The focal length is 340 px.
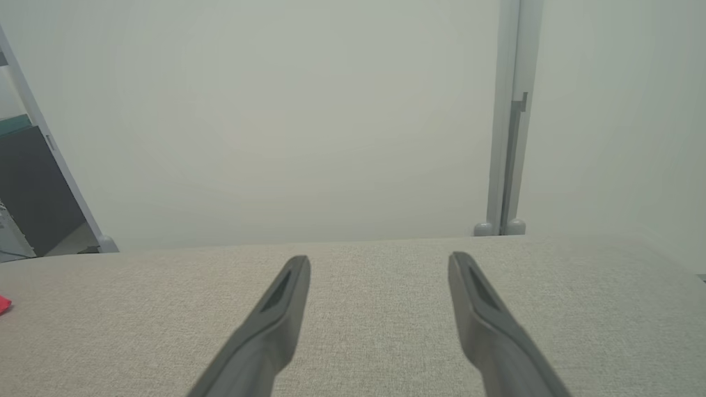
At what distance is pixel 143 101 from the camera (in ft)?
2.354

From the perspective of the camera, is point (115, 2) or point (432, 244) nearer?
point (432, 244)

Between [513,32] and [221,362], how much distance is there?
27.00 inches

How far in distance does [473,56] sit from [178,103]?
566 mm

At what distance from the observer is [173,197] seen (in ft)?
2.623

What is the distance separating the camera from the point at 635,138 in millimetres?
631

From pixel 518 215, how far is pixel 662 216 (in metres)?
0.313

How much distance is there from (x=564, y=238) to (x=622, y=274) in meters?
0.085

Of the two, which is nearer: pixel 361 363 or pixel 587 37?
pixel 361 363

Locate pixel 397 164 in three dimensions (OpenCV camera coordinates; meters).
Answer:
(0.092, -0.070, 0.704)

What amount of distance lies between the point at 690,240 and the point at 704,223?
0.046 metres

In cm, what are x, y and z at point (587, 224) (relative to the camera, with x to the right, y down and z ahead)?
(51.2, 5.5, 70.9)

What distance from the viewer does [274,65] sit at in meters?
0.663

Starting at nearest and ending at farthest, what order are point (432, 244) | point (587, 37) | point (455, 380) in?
1. point (455, 380)
2. point (432, 244)
3. point (587, 37)

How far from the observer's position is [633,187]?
0.668 meters

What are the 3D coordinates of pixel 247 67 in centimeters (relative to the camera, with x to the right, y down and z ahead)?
(-19.4, -24.1, 67.1)

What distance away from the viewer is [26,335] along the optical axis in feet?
1.215

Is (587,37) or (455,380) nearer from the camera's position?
(455,380)

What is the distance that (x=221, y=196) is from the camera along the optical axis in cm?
78.2

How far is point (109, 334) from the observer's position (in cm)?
34.6

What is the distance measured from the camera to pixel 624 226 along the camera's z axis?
0.697 metres

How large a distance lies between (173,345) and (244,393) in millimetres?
305

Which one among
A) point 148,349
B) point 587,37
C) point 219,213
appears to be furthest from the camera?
point 219,213
